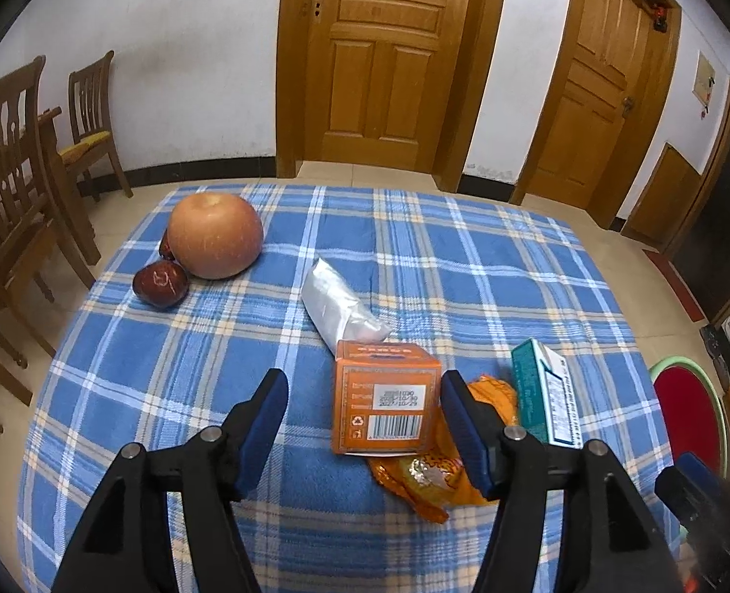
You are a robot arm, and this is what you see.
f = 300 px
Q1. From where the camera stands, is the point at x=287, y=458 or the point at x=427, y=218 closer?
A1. The point at x=287, y=458.

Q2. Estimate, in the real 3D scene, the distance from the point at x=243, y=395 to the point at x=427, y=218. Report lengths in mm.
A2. 238 mm.

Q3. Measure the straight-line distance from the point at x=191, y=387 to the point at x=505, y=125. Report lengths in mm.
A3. 1621 mm.

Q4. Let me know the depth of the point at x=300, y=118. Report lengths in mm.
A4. 1379 mm.

